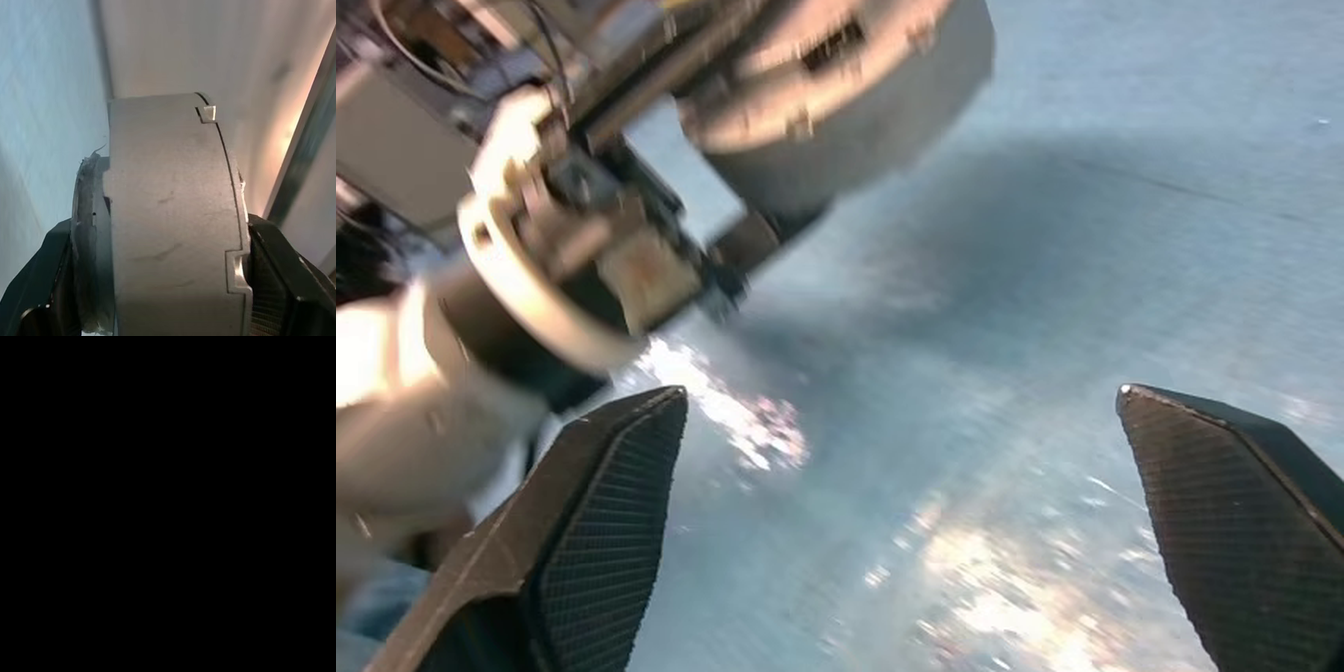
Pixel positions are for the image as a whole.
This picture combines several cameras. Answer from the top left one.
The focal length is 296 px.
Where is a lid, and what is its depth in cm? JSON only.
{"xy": [86, 254], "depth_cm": 7.5}
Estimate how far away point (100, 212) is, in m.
0.077
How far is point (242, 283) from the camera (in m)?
0.064
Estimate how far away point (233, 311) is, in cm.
6.4
